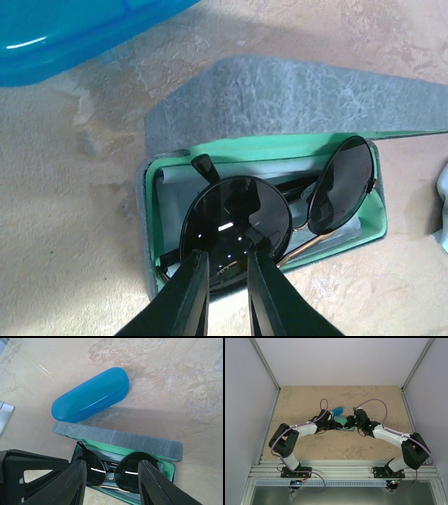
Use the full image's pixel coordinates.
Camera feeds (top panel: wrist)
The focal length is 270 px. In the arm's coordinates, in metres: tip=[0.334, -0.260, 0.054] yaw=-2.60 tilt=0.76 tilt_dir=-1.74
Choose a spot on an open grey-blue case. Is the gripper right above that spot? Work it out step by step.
Open grey-blue case: pixel (280, 98)
Going straight down, the gripper lands at: (207, 257)
Gap right in the picture ≈ -0.015 m (as if seen from straight overhead; perspective puts the point's pixel right of the landing spot)
Gap up in the picture ≈ 0.044 m
Picture right, in the arm's axes = (cos(yaw), sin(yaw)) = (cos(-2.60), sin(-2.60)) = (-0.857, -0.516)
Picture up, in the arm's axes = (-sin(yaw), cos(yaw)) = (0.516, -0.857)
Move = gap right * picture right + gap up * picture up = -0.015 * (-0.857, -0.516) + 0.044 * (0.516, -0.857) = (0.036, -0.030) m
Goal = tip + move = (0.334, -0.260) + (0.036, -0.030) = (0.370, -0.290) m
Length of the move = sqrt(0.036^2 + (-0.030)^2) = 0.047 m
Lined up (within 0.02 m)? 0.047 >= 0.02, so no
